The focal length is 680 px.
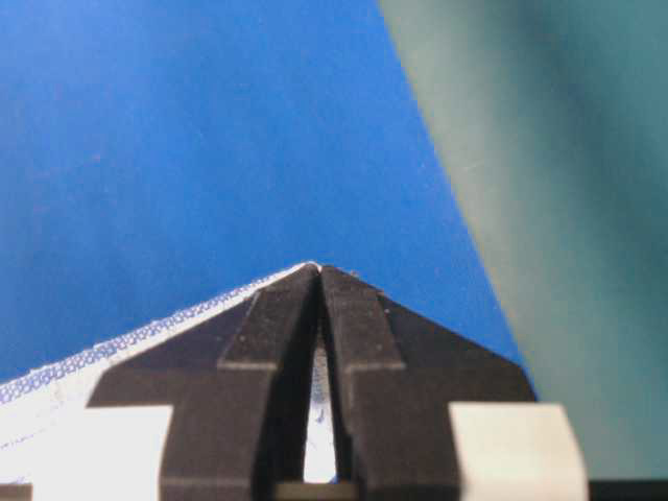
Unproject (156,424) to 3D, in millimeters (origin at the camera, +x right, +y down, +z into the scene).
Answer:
(-20, 19, 78)

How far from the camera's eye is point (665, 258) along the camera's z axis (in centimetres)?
34.7

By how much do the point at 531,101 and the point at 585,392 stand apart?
0.158m

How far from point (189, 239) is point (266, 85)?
97mm

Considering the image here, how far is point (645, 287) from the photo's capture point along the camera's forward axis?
0.345 metres

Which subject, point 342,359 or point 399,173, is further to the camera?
point 399,173

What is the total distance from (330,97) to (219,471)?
1.020 feet

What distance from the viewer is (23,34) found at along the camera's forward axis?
33.9cm

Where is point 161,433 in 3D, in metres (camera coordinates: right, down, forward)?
(-0.019, 0.020, 0.077)

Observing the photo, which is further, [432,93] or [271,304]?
[432,93]

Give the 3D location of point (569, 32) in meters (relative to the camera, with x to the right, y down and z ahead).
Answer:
(0.133, -0.127, 0.377)

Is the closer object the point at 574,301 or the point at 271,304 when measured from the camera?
the point at 271,304

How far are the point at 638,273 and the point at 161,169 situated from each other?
0.246m

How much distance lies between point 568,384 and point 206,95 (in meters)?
0.235

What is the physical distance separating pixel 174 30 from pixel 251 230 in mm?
117

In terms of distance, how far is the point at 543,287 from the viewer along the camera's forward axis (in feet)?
1.161

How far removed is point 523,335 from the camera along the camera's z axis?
0.344m

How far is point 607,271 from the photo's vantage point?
0.351 metres

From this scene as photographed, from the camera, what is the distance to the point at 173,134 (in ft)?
1.115

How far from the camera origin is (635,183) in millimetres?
365

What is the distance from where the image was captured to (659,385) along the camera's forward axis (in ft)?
1.108
